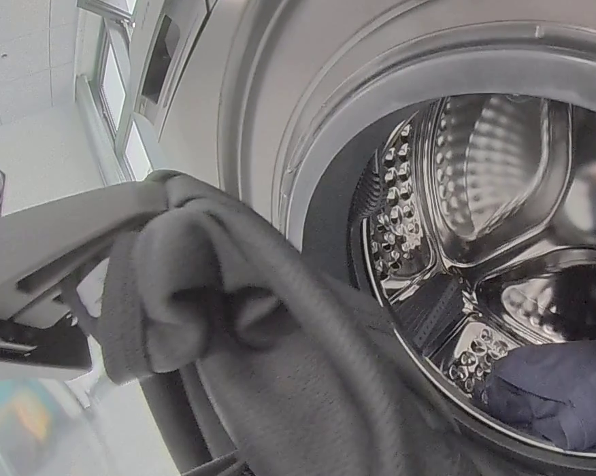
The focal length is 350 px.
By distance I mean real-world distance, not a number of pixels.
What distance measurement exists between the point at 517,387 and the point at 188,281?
365 mm

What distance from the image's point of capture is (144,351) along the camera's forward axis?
0.291 feet

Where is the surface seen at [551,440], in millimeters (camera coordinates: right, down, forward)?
(204, 177, 217)

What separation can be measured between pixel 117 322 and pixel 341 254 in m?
0.203

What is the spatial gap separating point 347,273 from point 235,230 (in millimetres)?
216

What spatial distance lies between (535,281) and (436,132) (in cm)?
25.0

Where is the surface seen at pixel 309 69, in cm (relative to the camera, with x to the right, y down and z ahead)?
(0.2, -8.2, 17.1)

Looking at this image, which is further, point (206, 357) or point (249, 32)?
point (249, 32)

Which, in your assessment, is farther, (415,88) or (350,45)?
(350,45)

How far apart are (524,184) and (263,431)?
15.84 inches

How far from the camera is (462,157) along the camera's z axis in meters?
0.431

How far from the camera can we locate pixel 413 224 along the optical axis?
489mm

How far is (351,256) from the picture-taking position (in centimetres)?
28.8

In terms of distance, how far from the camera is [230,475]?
82mm

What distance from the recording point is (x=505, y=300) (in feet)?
1.476

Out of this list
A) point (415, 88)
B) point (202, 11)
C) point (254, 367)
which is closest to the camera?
point (254, 367)

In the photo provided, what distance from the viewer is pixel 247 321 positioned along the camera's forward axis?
0.088 m

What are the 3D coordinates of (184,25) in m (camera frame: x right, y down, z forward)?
(-0.085, -0.142, 0.233)

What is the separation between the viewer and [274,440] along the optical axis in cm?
7.8

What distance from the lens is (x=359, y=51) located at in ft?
0.464

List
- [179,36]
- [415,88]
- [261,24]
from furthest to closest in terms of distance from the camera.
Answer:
[179,36]
[261,24]
[415,88]

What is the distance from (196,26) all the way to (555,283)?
47.2 centimetres

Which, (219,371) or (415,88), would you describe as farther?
(415,88)
